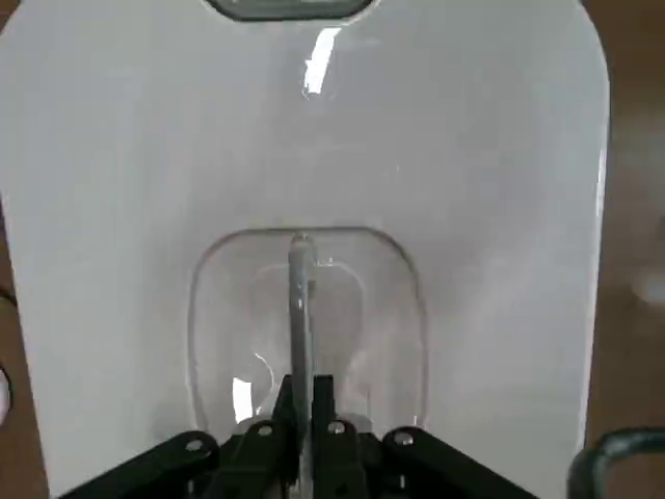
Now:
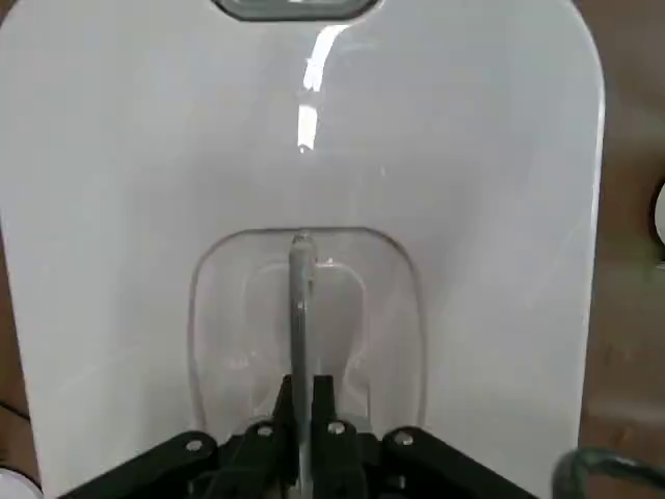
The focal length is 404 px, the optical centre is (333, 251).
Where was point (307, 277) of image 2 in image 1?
moved
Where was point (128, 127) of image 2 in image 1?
out of view
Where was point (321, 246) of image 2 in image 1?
moved
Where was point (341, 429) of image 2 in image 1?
on the gripper
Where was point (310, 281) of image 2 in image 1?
moved
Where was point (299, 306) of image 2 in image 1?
moved
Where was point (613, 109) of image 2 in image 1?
out of view
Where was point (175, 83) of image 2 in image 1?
out of view
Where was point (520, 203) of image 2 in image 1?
out of view
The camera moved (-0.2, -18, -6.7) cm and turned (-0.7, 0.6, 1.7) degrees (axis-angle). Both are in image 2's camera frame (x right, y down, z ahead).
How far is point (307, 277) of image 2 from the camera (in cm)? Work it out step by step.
Same point in image 1: it moved, so can't triangulate
Depth by eye: about 15.1 cm
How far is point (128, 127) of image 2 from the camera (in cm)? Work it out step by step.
Same point in image 1: out of view, so can't triangulate
Depth by eye: about 14.1 cm
